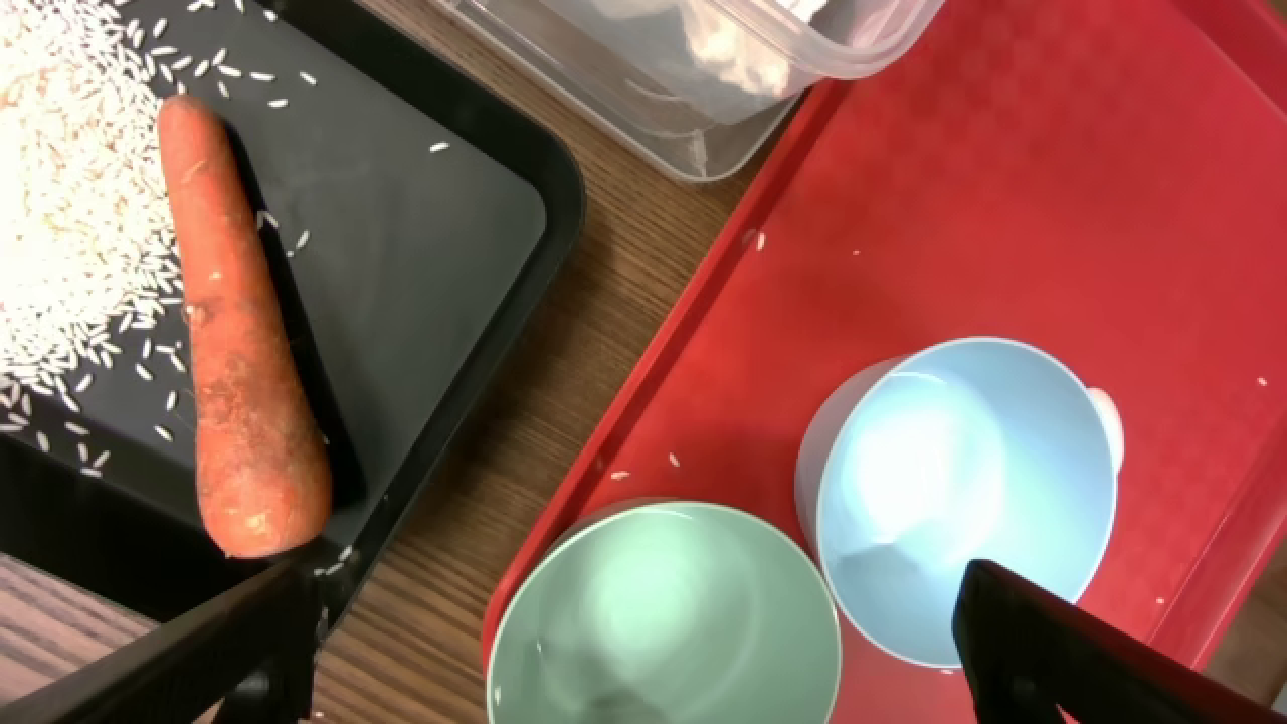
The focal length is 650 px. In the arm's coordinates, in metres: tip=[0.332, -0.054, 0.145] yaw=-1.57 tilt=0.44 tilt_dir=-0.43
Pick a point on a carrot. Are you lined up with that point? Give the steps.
Carrot: pixel (238, 344)
Where the gripper would land: (560, 426)
Error right in the image ≈ -0.102 m
Error up in the image ≈ 0.032 m
Image right, in the arm's axes = (cos(yaw), sin(yaw)) = (cos(-1.57), sin(-1.57)) = (0.001, -1.000)
Image up, in the arm's axes = (-sin(yaw), cos(yaw)) = (1.000, 0.001)
Move = error right × image right + error up × image up = -0.102 × (0.001, -1.000) + 0.032 × (1.000, 0.001) = (0.032, 0.102) m
New position = tip + move = (0.332, -0.054) + (0.032, 0.102) = (0.364, 0.048) m
Distance to move = √(0.032² + 0.102²) = 0.107 m
Lined up (within 0.02 m)? 0.107 ≥ 0.02, so no
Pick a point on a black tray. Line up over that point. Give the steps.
Black tray: pixel (435, 240)
Where the gripper would land: (560, 426)
Error right in the image ≈ -0.045 m
Error up in the image ≈ 0.069 m
Image right, in the arm's axes = (cos(yaw), sin(yaw)) = (cos(-1.57), sin(-1.57)) = (0.001, -1.000)
Image up, in the arm's axes = (-sin(yaw), cos(yaw)) = (1.000, 0.001)
Move = error right × image right + error up × image up = -0.045 × (0.001, -1.000) + 0.069 × (1.000, 0.001) = (0.069, 0.045) m
New position = tip + move = (0.332, -0.054) + (0.069, 0.045) = (0.401, -0.009) m
Distance to move = √(0.069² + 0.045²) = 0.082 m
Already lined up (within 0.02 m)? 0.082 ≥ 0.02, so no
